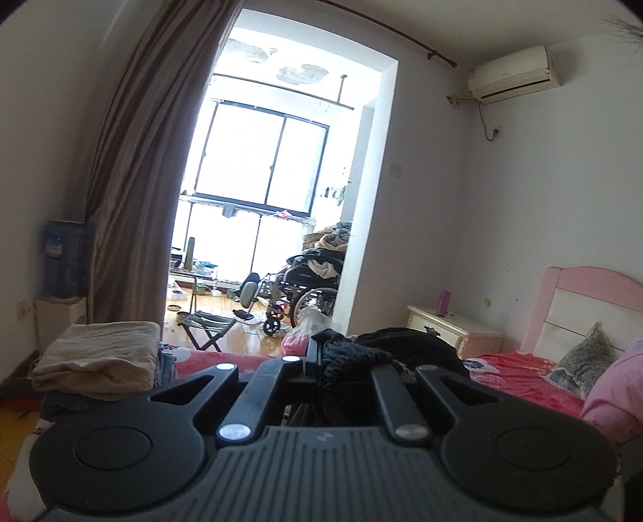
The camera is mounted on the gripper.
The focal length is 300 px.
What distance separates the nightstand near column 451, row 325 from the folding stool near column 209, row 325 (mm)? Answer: 1401 mm
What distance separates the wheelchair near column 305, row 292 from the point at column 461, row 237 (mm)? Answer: 1315 mm
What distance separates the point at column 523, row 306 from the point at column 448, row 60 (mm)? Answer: 1956 mm
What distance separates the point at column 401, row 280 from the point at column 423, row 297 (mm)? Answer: 255 mm
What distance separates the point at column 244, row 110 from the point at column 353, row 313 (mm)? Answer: 2748 mm
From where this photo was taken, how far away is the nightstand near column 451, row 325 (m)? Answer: 1.598 m
